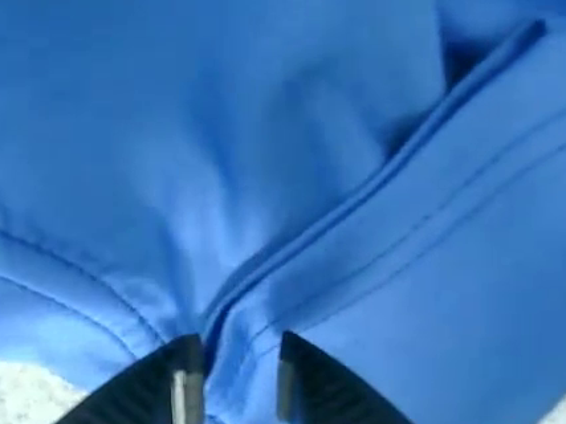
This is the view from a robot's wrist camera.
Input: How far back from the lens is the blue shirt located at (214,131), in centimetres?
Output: 11.2
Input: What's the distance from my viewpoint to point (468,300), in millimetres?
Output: 144
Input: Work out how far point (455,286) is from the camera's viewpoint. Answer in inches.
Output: 5.5
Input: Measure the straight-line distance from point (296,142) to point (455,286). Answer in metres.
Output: 0.054
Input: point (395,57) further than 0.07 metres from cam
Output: Yes.
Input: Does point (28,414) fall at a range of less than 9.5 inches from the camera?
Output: Yes.
